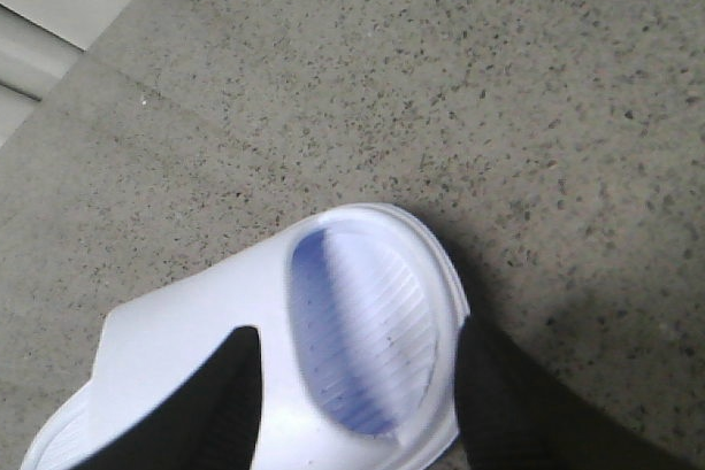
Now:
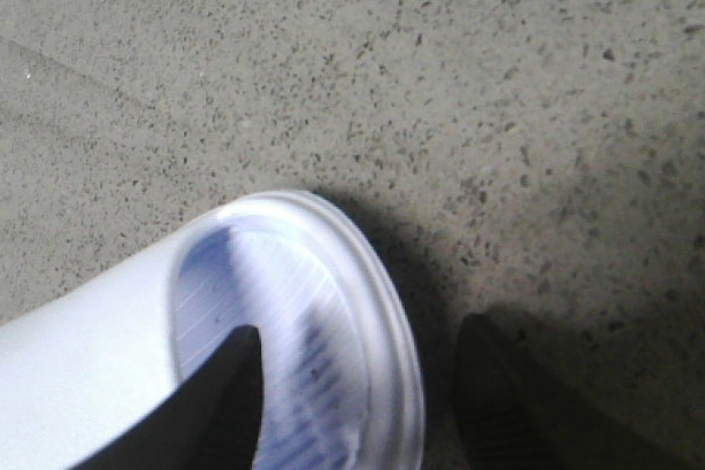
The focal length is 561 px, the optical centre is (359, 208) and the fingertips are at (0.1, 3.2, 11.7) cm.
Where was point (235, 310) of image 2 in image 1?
[325, 294]
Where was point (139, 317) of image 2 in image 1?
[264, 288]
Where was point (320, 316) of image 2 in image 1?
[397, 296]
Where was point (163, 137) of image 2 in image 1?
[265, 159]
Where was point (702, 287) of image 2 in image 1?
[687, 287]
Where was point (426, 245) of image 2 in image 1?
[480, 250]
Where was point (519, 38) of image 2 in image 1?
[562, 98]
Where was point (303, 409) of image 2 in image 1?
[380, 367]
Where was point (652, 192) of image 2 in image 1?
[655, 217]
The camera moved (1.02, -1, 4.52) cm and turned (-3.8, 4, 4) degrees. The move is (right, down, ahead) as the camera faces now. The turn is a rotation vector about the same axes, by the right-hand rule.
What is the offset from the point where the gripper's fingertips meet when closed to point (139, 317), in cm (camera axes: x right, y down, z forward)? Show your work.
In image 1: (264, 288)
Lens distortion: small
With the camera's turn undone = (264, 288) rotated by (3.8, -4, -4) degrees = (229, 259)
Parallax in x = 229 - 139 = 90 px
Pixels from centre = 229 - 359 = -130 px
Depth = (focal length · move right - pixels from centre · move ahead) / parallax = (561 · 1.02 - (-130) · 4.52) / 90 = (572.22 - (-587.6)) / 90 = 1159.82 / 90 = 12.9 cm
Right of the camera = (x - centre x) · depth / focal length = (139 - 359) · 12.9 / 561 = -5.1 cm
Down from the camera = (y - centre y) · depth / focal length = (317 - 208) · 12.9 / 561 = 2.5 cm
Offset = (right, down, depth) - fingertips = (-5.1, 2.5, 12.9) - (0.1, 3.2, 11.7) = (-5.2, -0.7, 1.2) cm
Is that point where the fingertips would close? no
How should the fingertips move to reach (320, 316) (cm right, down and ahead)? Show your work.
In image 1: (397, 296)
Lens distortion: small
With the camera's turn undone = (397, 296) rotated by (3.8, -4, -4) degrees = (362, 257)
Parallax in y = 257 - 316 = -59 px
Pixels from centre = 257 - 208 = 49 px
Depth = (focal length · move down - pixels from centre · move ahead) / parallax = (561 · (-1) - 49 · 4.52) / (-59) = (-561 - 221.48) / (-59) = -782.48 / (-59) = 13.3 cm
Right of the camera = (x - centre x) · depth / focal length = (320 - 359) · 13.3 / 561 = -0.9 cm
Down from the camera = (y - centre y) · depth / focal length = (316 - 208) · 13.3 / 561 = 2.6 cm
Offset = (right, down, depth) - fingertips = (-0.9, 2.6, 13.3) - (0.1, 3.2, 11.7) = (-1.0, -0.6, 1.6) cm
Is that point where the fingertips would close? no
